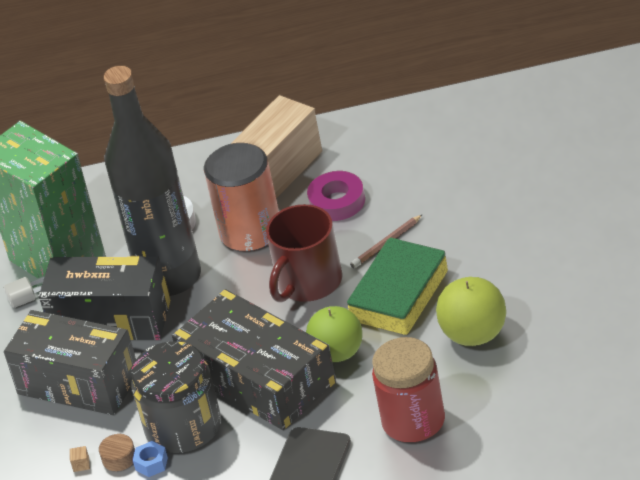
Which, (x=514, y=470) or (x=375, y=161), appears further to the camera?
(x=375, y=161)

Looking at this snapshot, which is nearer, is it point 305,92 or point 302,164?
point 302,164

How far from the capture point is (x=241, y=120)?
4.372 meters

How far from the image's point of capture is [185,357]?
9.406 feet

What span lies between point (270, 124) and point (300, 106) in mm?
44

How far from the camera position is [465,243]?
307.1 cm

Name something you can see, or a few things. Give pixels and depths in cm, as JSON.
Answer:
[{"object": "block", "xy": [285, 139], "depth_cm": 314.8}]

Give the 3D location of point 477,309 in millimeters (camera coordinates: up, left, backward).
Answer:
(-75, -170, -2903)

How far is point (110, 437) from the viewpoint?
2.902m

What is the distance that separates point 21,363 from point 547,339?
57.7 cm

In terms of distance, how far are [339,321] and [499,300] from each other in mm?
175

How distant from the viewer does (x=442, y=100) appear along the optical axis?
3.258m

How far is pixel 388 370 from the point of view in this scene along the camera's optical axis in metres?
2.803

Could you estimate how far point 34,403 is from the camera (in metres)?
2.986

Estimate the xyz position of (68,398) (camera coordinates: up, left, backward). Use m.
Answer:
(-0.175, 0.277, -2.965)

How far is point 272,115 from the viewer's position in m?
3.178

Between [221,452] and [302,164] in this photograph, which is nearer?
[221,452]

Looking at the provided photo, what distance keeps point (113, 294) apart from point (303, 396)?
253 millimetres
